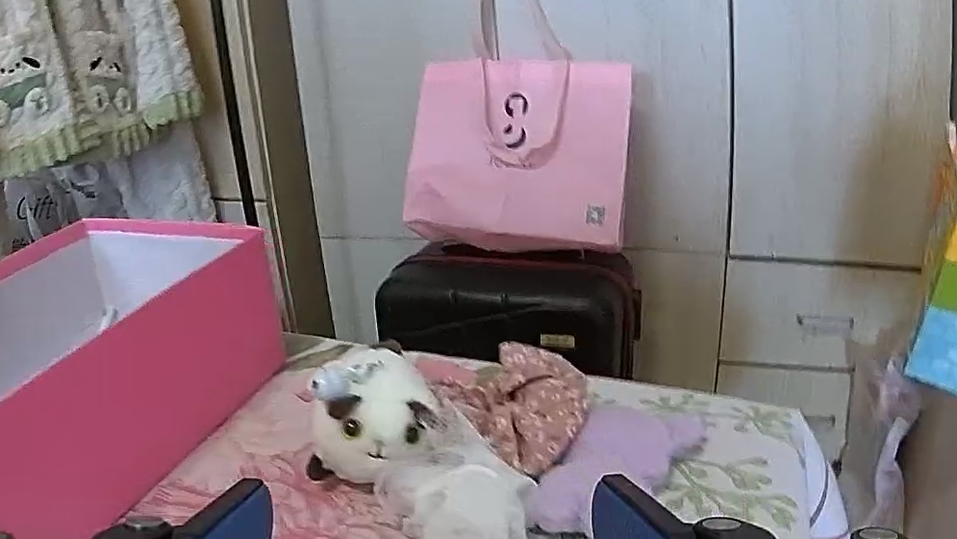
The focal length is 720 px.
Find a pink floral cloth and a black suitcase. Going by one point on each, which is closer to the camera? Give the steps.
Pink floral cloth: pixel (527, 405), depth ≈ 38.4 cm
Black suitcase: pixel (453, 301), depth ≈ 98.8 cm
Depths: 38.4 < 98.8
Answer: pink floral cloth
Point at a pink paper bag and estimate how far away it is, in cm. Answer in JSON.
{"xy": [516, 162], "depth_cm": 96.7}
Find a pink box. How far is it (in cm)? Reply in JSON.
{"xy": [46, 388], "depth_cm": 32.9}
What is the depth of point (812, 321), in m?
1.045
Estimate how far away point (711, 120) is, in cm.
96.6
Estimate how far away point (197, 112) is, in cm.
124.6
